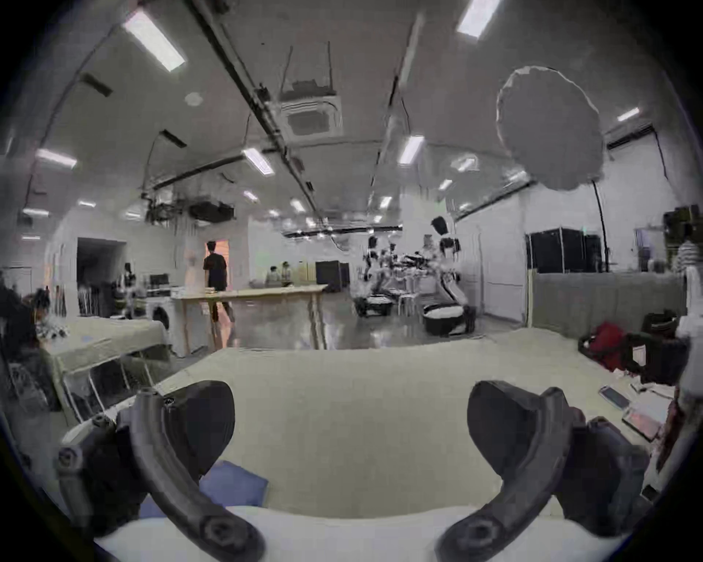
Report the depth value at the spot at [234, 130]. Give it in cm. 357 cm
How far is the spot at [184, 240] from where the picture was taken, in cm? 567 cm
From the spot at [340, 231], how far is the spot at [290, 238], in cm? 208 cm
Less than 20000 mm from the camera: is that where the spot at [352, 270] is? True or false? True
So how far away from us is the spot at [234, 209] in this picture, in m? 6.35 m
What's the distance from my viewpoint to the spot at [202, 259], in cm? 660 cm
